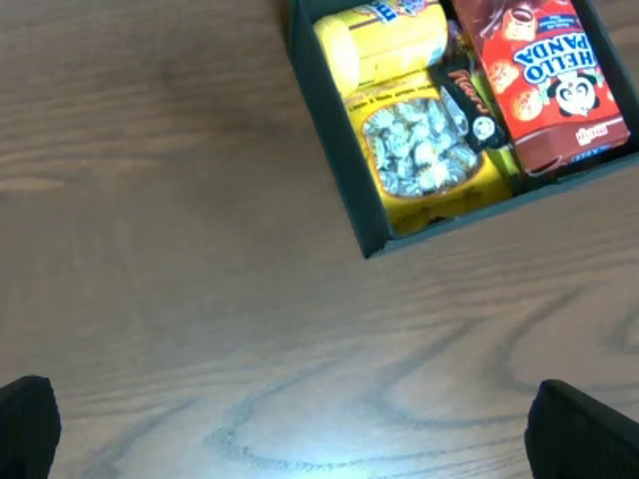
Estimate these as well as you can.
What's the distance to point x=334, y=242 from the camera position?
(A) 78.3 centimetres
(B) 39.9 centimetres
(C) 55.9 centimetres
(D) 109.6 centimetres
B

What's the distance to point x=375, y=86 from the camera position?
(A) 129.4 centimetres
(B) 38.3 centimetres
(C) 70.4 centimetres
B

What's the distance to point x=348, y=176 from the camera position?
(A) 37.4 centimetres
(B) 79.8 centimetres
A

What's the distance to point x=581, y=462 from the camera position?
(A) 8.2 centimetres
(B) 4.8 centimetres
A

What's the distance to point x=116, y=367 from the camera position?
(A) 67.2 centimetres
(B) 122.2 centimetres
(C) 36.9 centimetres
C

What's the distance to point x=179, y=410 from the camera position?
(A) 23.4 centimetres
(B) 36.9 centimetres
B

